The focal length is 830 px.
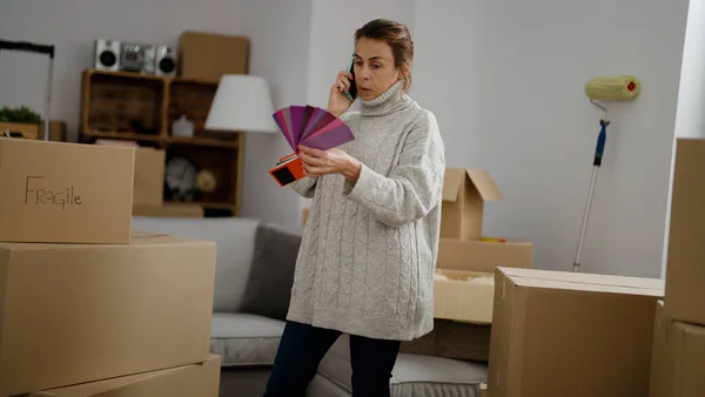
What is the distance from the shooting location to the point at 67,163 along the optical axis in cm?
167

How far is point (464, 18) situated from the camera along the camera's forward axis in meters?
3.84

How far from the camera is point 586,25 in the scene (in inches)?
126

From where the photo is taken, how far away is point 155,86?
18.5 feet

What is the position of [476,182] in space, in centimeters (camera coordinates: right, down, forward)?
(42, -5, 285)

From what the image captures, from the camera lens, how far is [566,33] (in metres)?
3.31

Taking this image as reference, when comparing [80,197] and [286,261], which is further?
[286,261]

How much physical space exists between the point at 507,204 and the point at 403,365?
1287 mm

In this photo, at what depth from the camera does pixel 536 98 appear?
3.45 m

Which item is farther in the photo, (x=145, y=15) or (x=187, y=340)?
(x=145, y=15)

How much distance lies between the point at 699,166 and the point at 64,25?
5.09 metres

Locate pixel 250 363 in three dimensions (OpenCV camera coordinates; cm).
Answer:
(-35, 57, 287)

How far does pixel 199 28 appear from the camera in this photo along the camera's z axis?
5.83 m

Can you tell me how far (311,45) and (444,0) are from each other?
28.5 inches

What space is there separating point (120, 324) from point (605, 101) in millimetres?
2069

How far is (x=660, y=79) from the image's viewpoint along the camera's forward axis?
112 inches

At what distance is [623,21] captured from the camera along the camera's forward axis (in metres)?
3.04

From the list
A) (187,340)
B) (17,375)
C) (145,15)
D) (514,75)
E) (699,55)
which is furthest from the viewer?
(145,15)

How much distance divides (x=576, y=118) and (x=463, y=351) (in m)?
1.14

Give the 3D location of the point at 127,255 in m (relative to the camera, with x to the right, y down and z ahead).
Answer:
(-0.47, 0.12, 1.74)

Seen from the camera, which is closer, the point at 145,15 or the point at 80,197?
the point at 80,197

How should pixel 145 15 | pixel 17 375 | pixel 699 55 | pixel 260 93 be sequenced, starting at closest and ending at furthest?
pixel 17 375 < pixel 699 55 < pixel 260 93 < pixel 145 15

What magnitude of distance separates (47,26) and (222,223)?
2992mm
